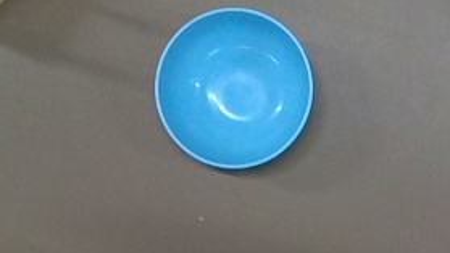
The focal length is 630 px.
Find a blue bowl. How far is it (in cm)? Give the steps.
Pixel: (234, 87)
Opposite edges: (233, 8), (233, 168)
Span in the image = 168 - 8 = 160 px
Physical span ≈ 13.5 cm
Distance from the camera = focal length * physical span / span in the image = 630 * 13.5 / 160 = 53.2 cm
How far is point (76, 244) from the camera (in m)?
0.598
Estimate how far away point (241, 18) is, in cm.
53.0
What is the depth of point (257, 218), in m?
0.583
